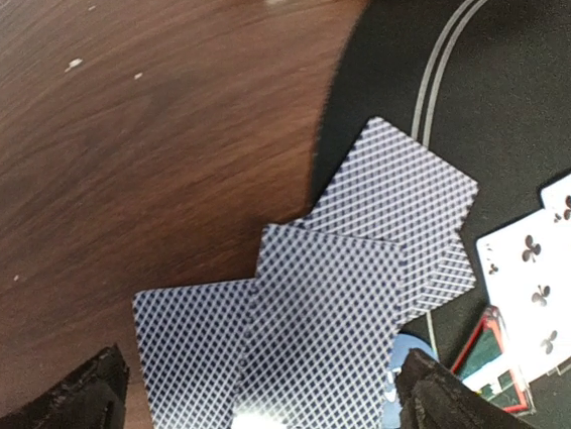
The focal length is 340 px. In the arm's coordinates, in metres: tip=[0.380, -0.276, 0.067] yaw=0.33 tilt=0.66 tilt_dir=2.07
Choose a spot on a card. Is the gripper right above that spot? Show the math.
Card: pixel (322, 328)
Where the gripper would land: (274, 344)
Error right in the image ≈ 0.020 m
Error up in the image ≈ 0.006 m
Image right, in the arm's axes = (cos(yaw), sin(yaw)) = (cos(0.33), sin(0.33)) = (0.946, 0.324)
Image up, in the arm's axes = (-sin(yaw), cos(yaw)) = (-0.324, 0.946)
Move = error right × image right + error up × image up = 0.020 × (0.946, 0.324) + 0.006 × (-0.324, 0.946) = (0.017, 0.012) m
Target = tip + move = (0.380, -0.276) + (0.017, 0.012) = (0.397, -0.264) m
Distance to move = √(0.017² + 0.012²) = 0.021 m
Lined up (within 0.02 m)? 0.021 ≥ 0.02, so no
